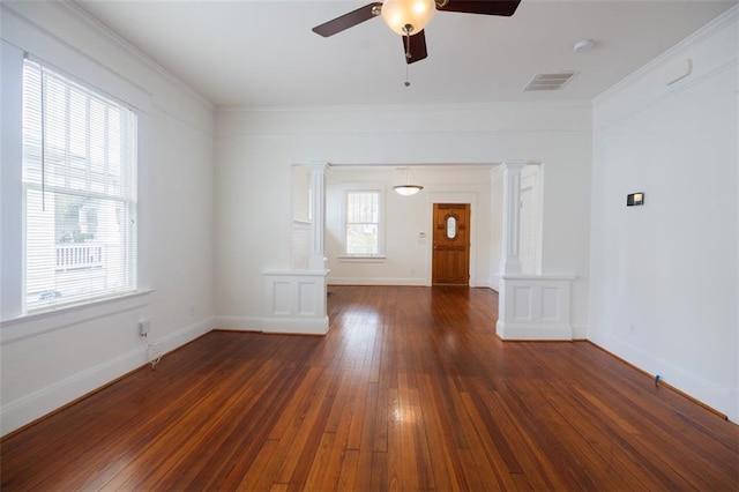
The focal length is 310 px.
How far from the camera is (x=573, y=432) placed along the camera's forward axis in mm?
2029

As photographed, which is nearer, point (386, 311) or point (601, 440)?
point (601, 440)

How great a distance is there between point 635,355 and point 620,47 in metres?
2.82

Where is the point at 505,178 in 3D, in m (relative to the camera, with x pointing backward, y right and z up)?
(-4.00, 1.73, 0.86)

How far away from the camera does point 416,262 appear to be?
7.88 m

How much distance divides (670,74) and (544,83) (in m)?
0.99

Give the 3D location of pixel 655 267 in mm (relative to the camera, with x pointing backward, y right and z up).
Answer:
(-2896, 2632, -197)

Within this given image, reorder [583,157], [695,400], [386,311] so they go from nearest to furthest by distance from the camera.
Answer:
[695,400], [583,157], [386,311]

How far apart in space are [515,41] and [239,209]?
3.51m

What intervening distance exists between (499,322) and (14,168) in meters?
4.59

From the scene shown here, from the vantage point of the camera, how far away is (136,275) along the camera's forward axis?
2941 mm

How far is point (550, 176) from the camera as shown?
3.85 meters

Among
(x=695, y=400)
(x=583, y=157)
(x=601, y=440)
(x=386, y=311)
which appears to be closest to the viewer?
(x=601, y=440)

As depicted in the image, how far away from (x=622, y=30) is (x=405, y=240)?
5.77 metres

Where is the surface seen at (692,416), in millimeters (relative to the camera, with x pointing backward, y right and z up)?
(-2252, 2311, -1220)

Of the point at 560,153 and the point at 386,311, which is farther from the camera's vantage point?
the point at 386,311

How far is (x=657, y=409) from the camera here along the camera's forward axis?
233 cm

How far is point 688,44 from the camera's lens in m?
2.55

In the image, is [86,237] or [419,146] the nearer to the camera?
[86,237]

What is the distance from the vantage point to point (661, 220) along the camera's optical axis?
2.83 meters

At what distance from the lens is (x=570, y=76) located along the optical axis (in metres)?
3.17

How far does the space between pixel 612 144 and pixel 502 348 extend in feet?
8.38

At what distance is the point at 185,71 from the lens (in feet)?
10.4
